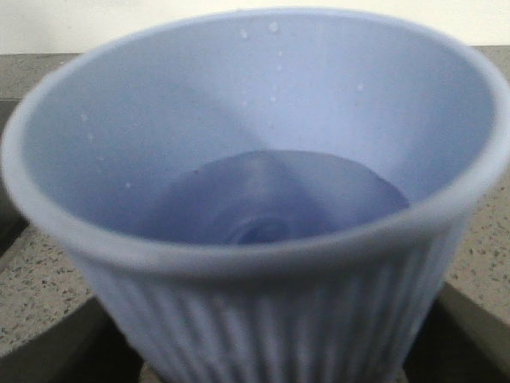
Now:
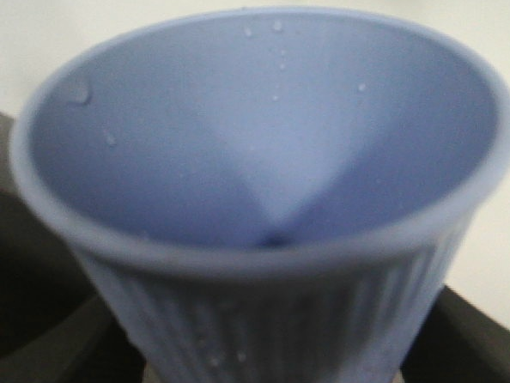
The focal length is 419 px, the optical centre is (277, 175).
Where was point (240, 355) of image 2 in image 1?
moved
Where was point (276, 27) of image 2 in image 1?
moved
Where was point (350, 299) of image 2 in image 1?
on the gripper
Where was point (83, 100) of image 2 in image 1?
moved
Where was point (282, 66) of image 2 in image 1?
moved
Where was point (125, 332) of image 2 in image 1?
on the gripper
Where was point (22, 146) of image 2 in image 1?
moved
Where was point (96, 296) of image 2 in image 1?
on the gripper
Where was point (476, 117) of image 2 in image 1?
moved
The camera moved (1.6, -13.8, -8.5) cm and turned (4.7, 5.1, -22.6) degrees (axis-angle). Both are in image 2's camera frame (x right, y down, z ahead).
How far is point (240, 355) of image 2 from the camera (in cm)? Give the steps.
Match in image 1: it moved, so can't triangulate
Estimated depth: about 6.3 cm
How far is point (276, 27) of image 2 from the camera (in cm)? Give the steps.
Match in image 1: it moved, so can't triangulate
Estimated depth: about 10.1 cm
